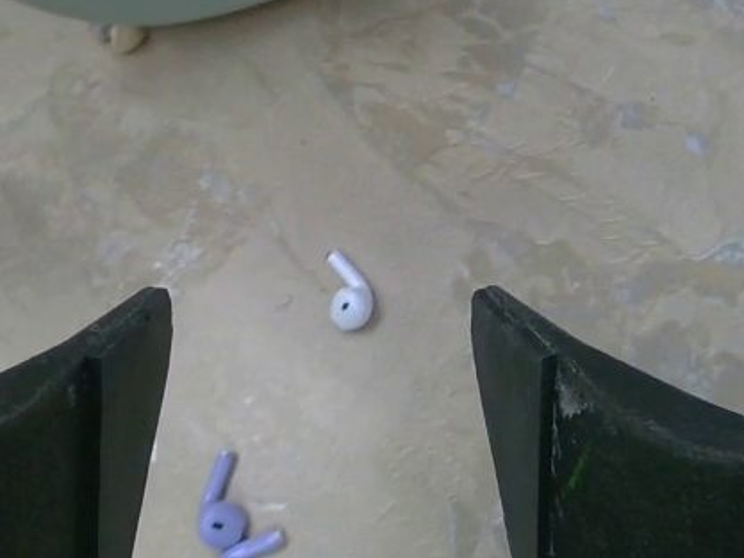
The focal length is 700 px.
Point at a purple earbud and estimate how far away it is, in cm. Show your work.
Location: (225, 519)
Endpoints: (223, 453), (223, 549)
Size in the image = 549 - 453 = 96 px
Physical size: about 3.2 cm
Depth = focal length * physical size / size in the image = 700 * 3.2 / 96 = 23.3 cm
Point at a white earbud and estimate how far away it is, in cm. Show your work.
Location: (352, 307)
Endpoints: (349, 260), (353, 331)
Size in the image = sqrt((353 - 349)^2 + (331 - 260)^2) = 71 px
Physical size: about 2.8 cm
Depth = focal length * physical size / size in the image = 700 * 2.8 / 71 = 27.6 cm
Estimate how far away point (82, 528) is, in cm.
9.5
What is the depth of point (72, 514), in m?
0.091
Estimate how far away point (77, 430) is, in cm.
9.3
